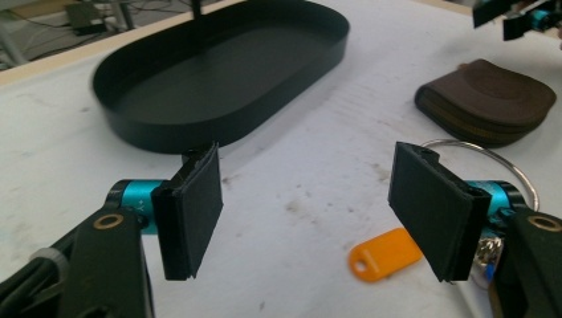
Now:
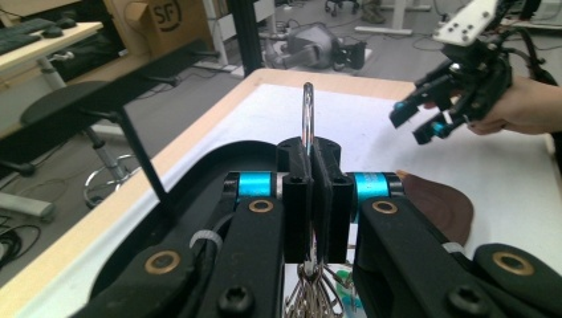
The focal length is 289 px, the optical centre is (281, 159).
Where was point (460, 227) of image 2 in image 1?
[538, 107]
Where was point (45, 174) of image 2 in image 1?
hidden
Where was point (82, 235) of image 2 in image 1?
[102, 48]
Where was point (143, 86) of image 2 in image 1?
out of view
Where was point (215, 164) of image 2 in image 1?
[257, 18]
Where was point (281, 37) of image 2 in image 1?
out of view
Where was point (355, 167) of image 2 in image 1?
[413, 54]
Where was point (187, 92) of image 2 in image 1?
hidden
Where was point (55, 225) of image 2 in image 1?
hidden
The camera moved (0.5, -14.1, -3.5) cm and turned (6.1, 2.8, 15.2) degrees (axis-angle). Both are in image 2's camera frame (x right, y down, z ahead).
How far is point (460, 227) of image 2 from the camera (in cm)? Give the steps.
Match in image 1: (538, 107)
Lens distortion: small
Corrected for the turn = (538, 107) rotated by (-6.1, -2.8, -15.2) degrees = (491, 80)
Shift in y = 80 - 227 = -147 px
Pixels from centre = 80 - 159 = -79 px
Depth = (focal length * move down - pixels from centre * move ahead) / shift = (289 * (-14.1) - (-79) * (-3.5)) / (-147) = (-4074.9 - 276.5) / (-147) = -4351.4 / (-147) = 29.6 cm
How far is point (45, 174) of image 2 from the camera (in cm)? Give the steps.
Match in image 1: hidden, so can't triangulate
Depth by eye: about 153.6 cm
